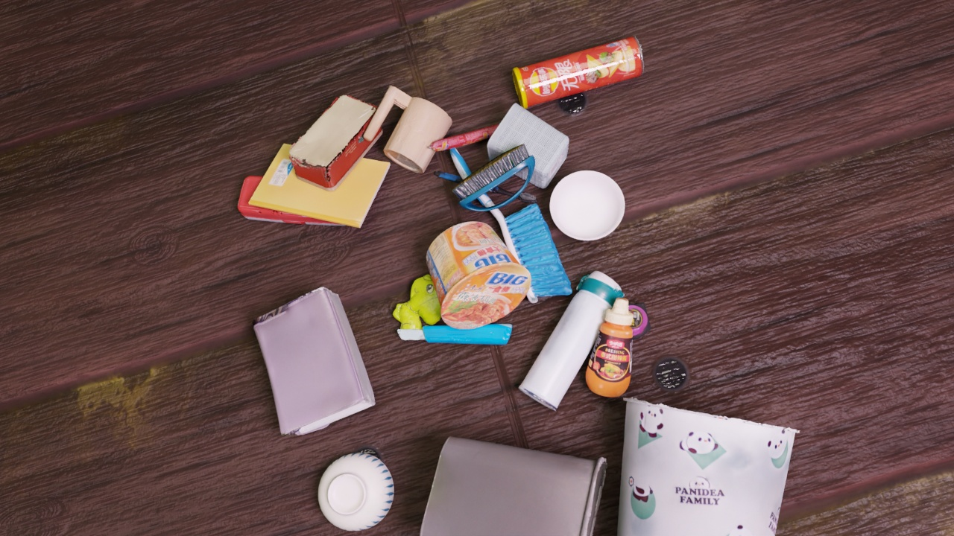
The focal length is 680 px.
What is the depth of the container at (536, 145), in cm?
114.6
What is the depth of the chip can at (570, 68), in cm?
118.0
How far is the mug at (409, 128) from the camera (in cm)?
117.4
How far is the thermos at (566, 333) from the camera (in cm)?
106.8
